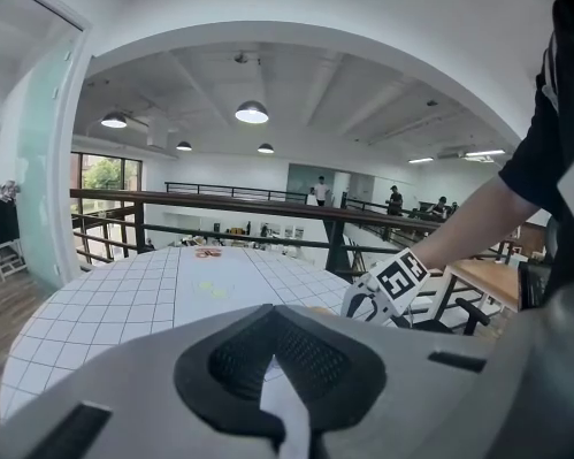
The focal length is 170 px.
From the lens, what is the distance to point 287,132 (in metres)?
5.163

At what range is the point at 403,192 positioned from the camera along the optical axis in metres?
5.648

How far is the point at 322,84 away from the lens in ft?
9.629

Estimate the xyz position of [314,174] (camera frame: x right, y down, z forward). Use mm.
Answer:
(957, -1882, 5696)

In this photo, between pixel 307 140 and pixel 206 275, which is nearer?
pixel 206 275

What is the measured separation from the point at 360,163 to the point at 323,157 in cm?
132.4

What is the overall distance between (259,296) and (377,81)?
13.566 ft

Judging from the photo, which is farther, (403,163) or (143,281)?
(403,163)

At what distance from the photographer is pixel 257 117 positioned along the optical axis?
92.14 inches

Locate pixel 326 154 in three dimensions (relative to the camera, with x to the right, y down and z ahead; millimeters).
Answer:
(1340, -2502, 5454)

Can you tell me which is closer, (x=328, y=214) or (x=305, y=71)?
(x=328, y=214)

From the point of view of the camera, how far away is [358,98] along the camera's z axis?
324.3 cm

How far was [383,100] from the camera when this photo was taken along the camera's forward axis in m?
3.057

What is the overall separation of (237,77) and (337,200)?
472.6 centimetres

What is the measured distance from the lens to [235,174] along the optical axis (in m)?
5.484

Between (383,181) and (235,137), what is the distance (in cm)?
531.0

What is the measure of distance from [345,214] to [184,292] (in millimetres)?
851

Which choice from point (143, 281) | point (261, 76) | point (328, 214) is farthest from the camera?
point (261, 76)

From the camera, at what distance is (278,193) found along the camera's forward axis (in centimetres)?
573.0

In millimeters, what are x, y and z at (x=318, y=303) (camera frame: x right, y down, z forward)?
(93, 216, 486)

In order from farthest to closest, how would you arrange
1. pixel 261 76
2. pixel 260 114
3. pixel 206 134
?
1. pixel 206 134
2. pixel 261 76
3. pixel 260 114

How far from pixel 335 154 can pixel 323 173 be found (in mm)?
739

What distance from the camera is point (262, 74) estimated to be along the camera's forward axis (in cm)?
274.1
